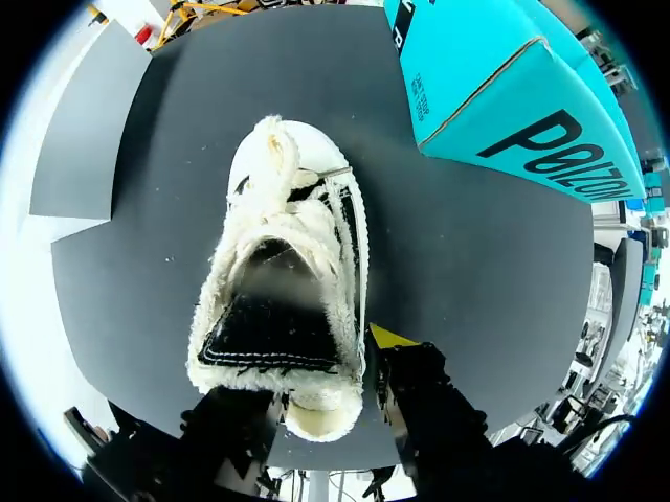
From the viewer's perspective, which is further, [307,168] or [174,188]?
[174,188]

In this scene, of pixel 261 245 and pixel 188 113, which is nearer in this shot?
pixel 261 245

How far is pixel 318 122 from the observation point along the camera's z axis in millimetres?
175

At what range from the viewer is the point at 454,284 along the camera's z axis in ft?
0.602

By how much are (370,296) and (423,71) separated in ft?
0.659

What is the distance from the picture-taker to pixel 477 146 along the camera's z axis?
5.46 inches

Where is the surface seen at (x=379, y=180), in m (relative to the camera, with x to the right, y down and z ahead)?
(0.036, -0.057, 0.179)

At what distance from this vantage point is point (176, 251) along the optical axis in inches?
6.98

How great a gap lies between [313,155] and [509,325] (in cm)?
26.8

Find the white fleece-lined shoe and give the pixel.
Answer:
(288, 261)

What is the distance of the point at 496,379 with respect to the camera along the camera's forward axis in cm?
19.1

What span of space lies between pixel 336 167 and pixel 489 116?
0.343 feet

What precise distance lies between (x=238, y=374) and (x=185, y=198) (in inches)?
7.16

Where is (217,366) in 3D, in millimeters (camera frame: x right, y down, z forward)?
(-46, 46, 68)

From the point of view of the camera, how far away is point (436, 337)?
185mm

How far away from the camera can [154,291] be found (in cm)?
17.8

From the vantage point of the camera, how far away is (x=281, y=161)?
9.7cm

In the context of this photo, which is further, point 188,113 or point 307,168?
point 188,113
